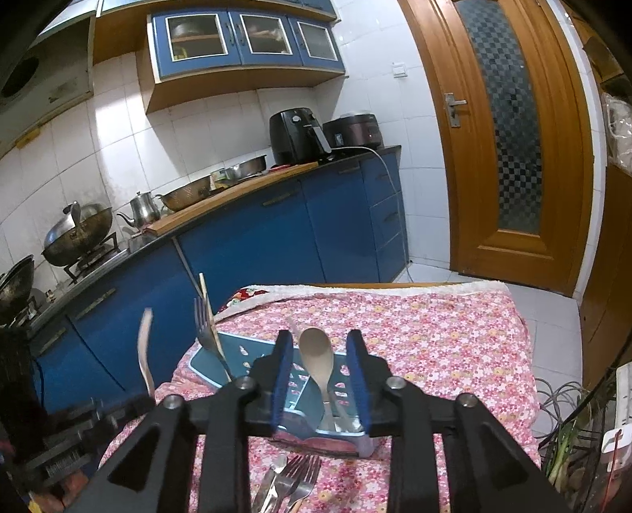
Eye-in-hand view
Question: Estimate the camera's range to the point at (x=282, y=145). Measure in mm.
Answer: approximately 1085mm

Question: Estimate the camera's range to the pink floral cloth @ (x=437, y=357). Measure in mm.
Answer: approximately 277mm

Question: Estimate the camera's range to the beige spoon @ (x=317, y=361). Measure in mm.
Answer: approximately 201mm

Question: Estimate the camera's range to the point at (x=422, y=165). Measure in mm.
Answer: approximately 1240mm

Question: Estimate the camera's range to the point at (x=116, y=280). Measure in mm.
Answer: approximately 465mm

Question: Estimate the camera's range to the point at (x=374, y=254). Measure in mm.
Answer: approximately 1256mm

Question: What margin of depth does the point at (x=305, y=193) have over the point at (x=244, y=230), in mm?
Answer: approximately 147mm

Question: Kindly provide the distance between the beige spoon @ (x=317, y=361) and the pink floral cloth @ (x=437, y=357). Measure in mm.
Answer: approximately 182mm

